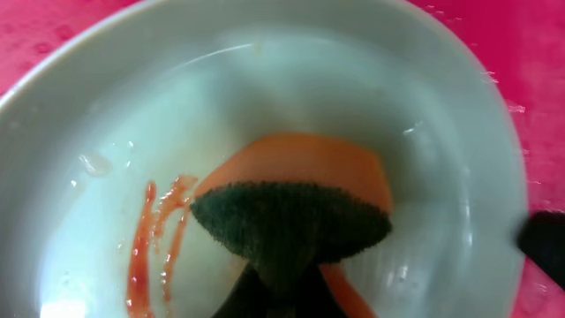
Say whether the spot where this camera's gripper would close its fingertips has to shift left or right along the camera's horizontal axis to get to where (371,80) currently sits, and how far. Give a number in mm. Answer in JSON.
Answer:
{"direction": "right", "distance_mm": 32}

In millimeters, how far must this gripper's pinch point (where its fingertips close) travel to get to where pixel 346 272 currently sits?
34

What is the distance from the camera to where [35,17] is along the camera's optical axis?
0.070m

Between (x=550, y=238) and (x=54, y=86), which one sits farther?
(x=550, y=238)

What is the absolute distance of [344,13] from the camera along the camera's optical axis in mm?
91

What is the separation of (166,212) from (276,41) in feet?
0.219

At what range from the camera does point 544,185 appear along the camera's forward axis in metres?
0.149

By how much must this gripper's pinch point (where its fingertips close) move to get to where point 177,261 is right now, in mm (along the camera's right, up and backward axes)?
(-35, -1, -3)

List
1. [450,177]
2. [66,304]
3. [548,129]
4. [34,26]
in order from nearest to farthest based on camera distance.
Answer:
[34,26]
[66,304]
[450,177]
[548,129]

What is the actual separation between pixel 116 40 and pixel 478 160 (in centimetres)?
13.7

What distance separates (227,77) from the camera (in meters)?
0.092

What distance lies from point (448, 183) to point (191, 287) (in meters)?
0.108

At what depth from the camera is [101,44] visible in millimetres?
77

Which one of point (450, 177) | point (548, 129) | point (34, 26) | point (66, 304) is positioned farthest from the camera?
point (548, 129)

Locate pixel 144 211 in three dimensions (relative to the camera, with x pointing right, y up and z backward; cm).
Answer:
(-4.6, -1.7, -9.4)

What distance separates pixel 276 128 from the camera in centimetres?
9.7

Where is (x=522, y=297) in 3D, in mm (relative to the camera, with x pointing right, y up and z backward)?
(135, -77, -160)

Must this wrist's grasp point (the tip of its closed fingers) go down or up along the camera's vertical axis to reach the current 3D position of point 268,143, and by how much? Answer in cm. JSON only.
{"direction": "up", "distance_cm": 3.9}

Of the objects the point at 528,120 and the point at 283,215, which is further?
the point at 528,120

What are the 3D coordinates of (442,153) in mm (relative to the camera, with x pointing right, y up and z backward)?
(64, 3, -113)

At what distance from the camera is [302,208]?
7.5 cm

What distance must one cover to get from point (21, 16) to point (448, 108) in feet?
0.436

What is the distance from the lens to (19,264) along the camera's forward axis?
0.272ft

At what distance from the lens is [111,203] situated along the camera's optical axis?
0.092 m

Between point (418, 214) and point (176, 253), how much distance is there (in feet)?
0.311

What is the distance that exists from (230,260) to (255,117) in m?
0.050
